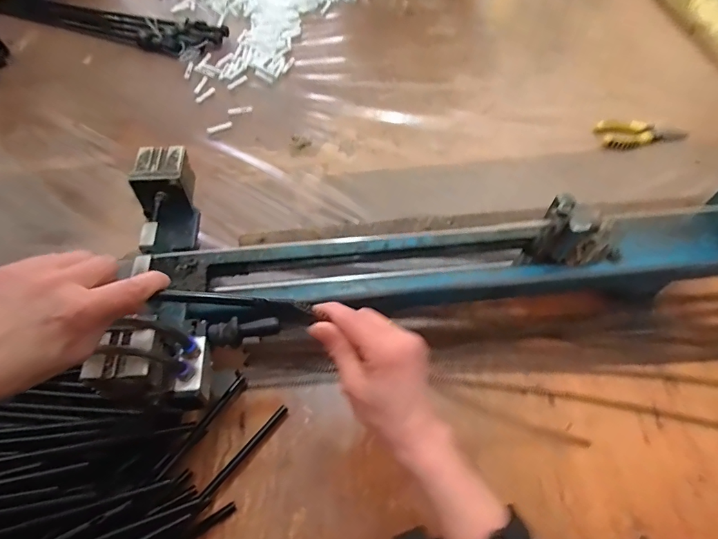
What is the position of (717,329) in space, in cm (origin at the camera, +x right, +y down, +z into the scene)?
(45.8, 7.7, 55.8)

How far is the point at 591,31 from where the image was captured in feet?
3.047

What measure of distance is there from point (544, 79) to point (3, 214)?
101.9cm

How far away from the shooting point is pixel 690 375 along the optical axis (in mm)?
525

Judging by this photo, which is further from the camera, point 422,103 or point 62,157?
point 422,103

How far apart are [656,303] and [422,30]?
70.9 cm

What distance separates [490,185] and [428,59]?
1.257 ft

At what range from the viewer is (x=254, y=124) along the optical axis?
771 mm

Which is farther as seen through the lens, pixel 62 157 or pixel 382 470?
pixel 62 157

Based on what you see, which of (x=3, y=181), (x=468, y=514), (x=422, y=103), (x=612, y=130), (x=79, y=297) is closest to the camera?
(x=79, y=297)

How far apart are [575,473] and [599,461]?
3.2 centimetres

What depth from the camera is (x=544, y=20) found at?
0.943 metres

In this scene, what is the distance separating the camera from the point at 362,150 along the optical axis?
2.394ft

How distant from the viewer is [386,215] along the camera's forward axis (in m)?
0.664

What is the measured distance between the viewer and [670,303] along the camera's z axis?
1.906 feet

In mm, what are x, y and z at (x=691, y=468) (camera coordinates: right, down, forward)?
(357, 213, 468)

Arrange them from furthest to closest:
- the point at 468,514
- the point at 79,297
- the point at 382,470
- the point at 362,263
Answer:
the point at 362,263 → the point at 382,470 → the point at 468,514 → the point at 79,297

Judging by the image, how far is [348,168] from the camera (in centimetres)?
70.8

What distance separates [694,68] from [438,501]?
982 millimetres

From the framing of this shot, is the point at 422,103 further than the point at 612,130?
Yes

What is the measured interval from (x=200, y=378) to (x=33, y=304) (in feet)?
0.497

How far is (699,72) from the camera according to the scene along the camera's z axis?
849 millimetres

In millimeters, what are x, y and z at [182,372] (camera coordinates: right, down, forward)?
(-150, 87, 368)
